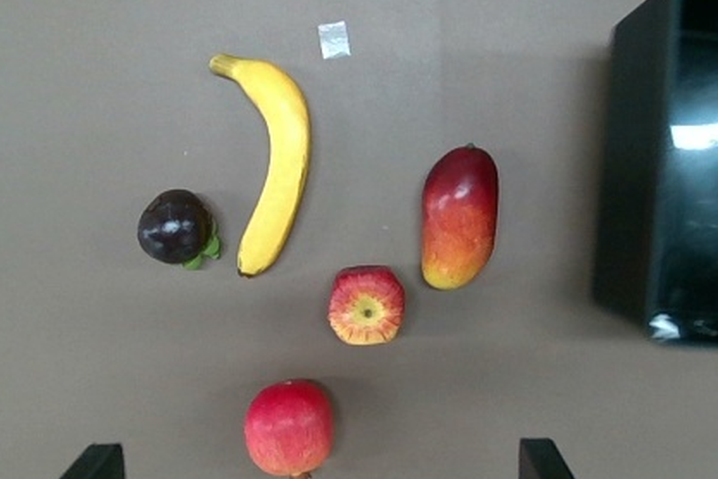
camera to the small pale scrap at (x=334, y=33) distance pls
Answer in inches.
The small pale scrap at (x=334, y=33) sits about 22.8 inches away.
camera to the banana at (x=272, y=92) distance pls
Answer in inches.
The banana at (x=272, y=92) sits about 21.8 inches away.
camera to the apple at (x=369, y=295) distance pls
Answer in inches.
The apple at (x=369, y=295) sits about 21.4 inches away.
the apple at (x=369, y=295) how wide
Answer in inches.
2.4 inches, roughly.
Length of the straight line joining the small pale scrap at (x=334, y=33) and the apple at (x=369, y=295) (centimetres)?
Around 22.7 centimetres.
